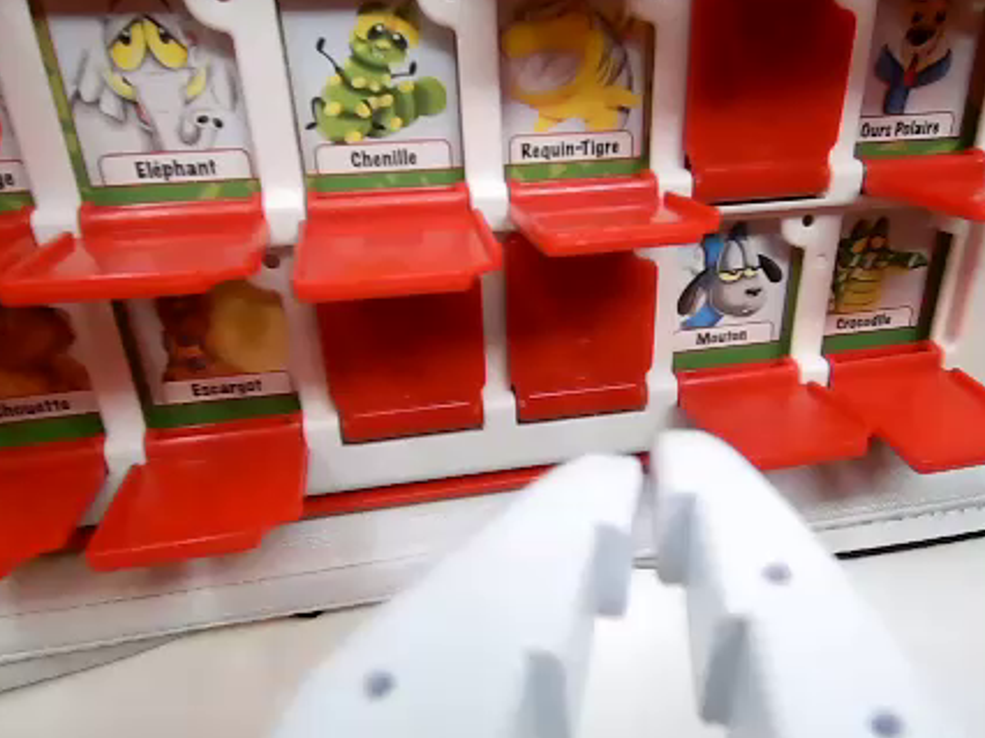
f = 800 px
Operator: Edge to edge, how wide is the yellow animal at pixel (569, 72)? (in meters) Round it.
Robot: About 0.02 m.
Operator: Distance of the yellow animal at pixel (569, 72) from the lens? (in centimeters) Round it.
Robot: Somewhere near 13 cm.
